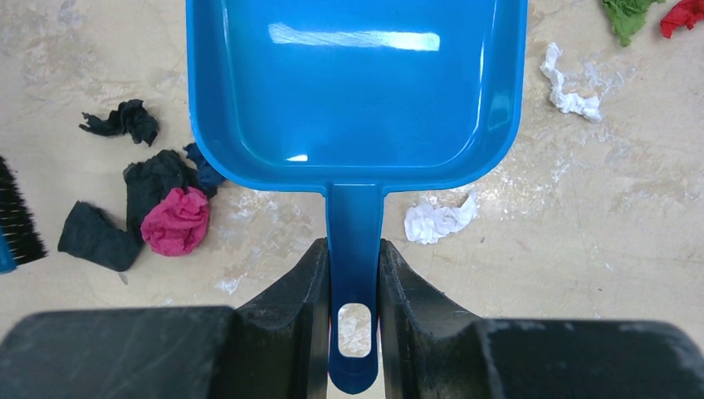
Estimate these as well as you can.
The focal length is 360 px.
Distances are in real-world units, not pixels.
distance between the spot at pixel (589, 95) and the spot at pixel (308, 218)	0.280 metres.
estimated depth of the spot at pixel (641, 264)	0.308 metres.
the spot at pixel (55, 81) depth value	0.385 metres.
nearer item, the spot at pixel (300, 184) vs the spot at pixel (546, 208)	The spot at pixel (300, 184).
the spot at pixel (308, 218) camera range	0.343 metres.
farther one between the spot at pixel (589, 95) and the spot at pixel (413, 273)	The spot at pixel (589, 95).
